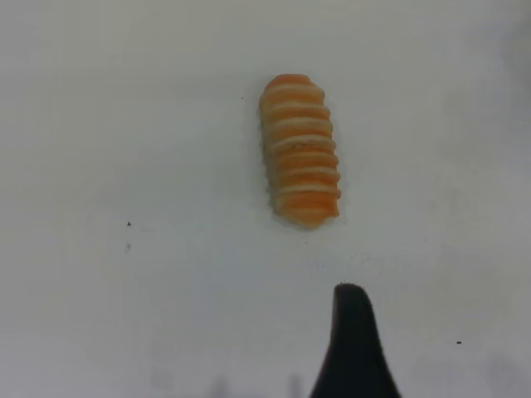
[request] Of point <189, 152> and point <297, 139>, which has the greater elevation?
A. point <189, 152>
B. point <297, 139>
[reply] B
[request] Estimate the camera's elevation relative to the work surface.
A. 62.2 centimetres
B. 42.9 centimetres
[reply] B
